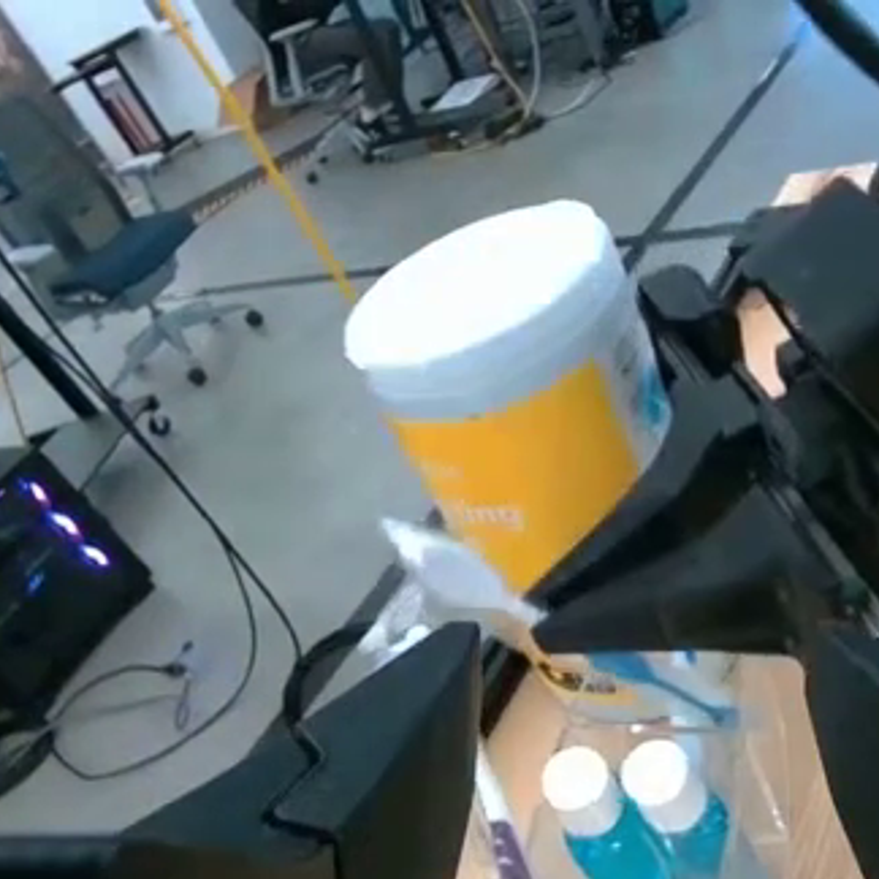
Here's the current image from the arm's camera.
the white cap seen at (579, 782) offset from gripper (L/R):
left by 4 mm
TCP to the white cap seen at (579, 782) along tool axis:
137 mm
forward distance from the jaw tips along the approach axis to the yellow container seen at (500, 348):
189 mm
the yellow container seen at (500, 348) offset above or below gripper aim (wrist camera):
up by 3 mm
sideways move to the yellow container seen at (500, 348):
left by 30 mm
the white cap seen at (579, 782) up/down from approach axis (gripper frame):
down by 127 mm
